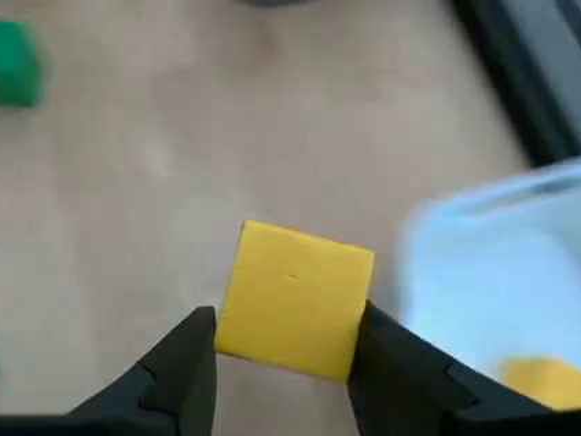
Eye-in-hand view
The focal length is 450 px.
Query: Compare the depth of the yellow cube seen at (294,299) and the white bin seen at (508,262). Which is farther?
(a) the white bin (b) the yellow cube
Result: (a) the white bin
